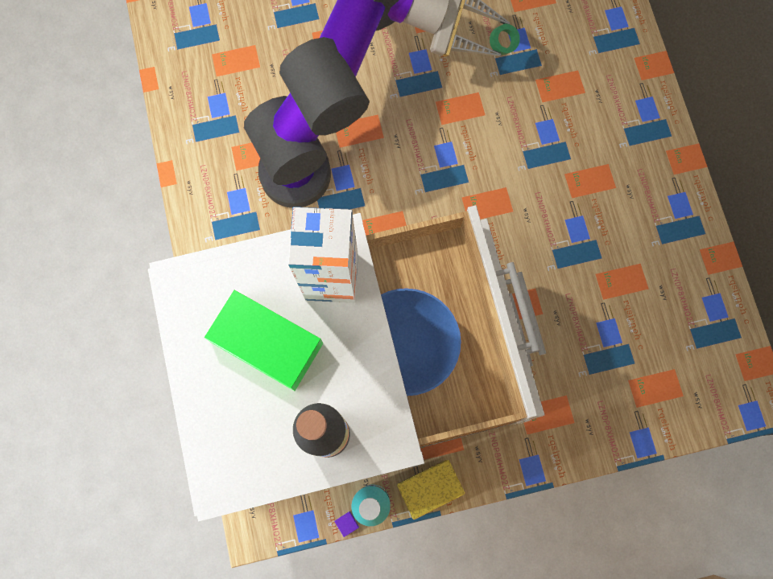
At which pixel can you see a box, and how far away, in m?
(264, 339), 1.021 m

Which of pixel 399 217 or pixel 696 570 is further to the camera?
pixel 696 570

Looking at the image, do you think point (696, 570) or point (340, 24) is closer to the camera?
point (340, 24)

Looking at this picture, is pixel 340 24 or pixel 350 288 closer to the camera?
pixel 350 288

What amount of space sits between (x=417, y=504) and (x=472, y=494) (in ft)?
0.345

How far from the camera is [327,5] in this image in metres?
1.557

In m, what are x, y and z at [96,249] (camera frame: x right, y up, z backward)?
(-0.801, 0.110, -2.162)

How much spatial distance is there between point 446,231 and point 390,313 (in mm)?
155

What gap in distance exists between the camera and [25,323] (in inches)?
83.29

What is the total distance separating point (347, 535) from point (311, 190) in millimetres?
612

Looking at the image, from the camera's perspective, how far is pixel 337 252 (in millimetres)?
889

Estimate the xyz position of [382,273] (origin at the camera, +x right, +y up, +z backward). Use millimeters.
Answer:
(-7, 25, -1164)

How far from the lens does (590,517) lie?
2001mm

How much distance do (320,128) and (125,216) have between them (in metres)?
1.154

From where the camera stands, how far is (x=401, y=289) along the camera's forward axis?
1105mm

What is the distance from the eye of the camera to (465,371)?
113.1 centimetres

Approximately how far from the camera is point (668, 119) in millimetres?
1502

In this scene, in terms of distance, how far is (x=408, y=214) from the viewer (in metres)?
1.460
